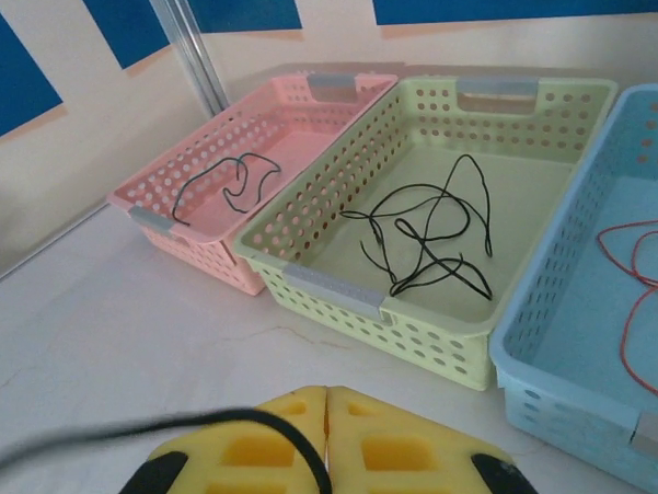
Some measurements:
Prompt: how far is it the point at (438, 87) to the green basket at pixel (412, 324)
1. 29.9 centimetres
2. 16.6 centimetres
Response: 1

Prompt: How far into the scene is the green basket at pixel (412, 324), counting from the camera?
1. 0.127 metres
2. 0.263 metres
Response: 2

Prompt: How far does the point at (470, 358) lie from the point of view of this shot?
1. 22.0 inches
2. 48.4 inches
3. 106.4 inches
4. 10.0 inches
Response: 4

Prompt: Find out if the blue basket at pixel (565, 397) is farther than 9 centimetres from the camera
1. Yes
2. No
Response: 1

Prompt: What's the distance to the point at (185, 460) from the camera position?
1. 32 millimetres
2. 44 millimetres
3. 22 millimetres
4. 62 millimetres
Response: 4

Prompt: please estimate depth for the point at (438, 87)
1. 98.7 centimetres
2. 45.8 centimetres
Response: 2

